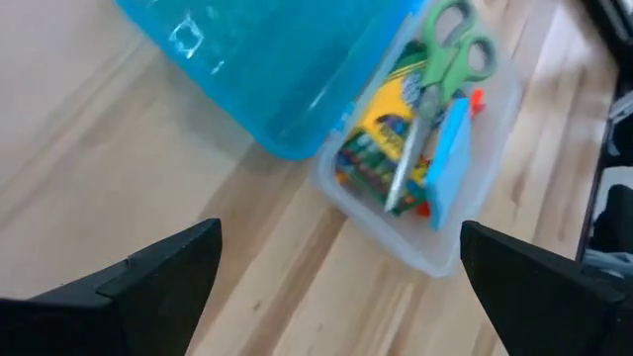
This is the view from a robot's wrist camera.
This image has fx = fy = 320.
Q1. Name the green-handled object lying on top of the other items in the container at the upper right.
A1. A pair of scissors

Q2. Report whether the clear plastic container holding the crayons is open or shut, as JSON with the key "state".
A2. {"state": "open"}

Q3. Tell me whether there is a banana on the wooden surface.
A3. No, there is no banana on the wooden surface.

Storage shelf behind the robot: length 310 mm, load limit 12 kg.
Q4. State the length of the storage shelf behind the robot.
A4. The storage shelf behind the robot is 310 mm long.

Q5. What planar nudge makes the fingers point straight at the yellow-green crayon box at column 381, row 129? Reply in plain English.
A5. The gripper is lined up with the yellow-green crayon box at column 381, row 129 once it moves 3.0 centimetres right and 1.6 centimetres up.

